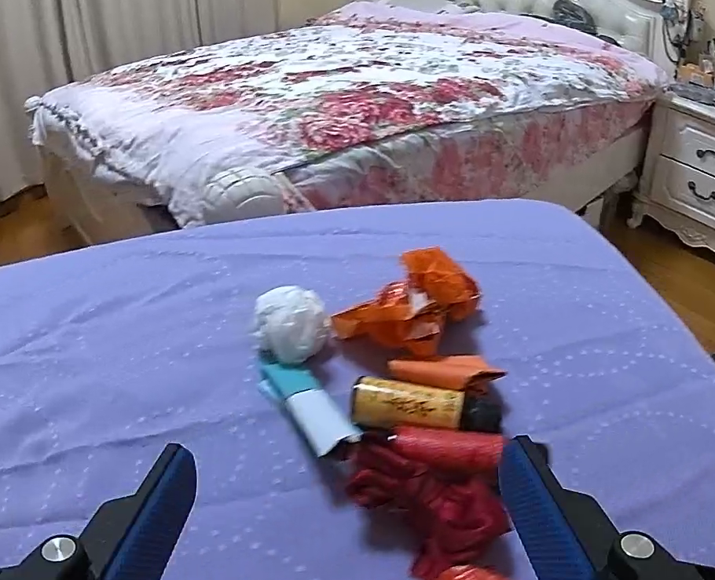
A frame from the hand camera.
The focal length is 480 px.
Who's farther from the camera here, the red roll located at <450, 450> or the white nightstand located at <709, 168>? the white nightstand
How far is the surface at <498, 138> from me, looking through this camera? around 813 mm
How far is the yellow roll located at <411, 403> from the teal-and-white packet located at <305, 407>? around 48 mm
If I'm looking through this camera, how far away is the purple-covered table located at <26, 395>? around 245 mm
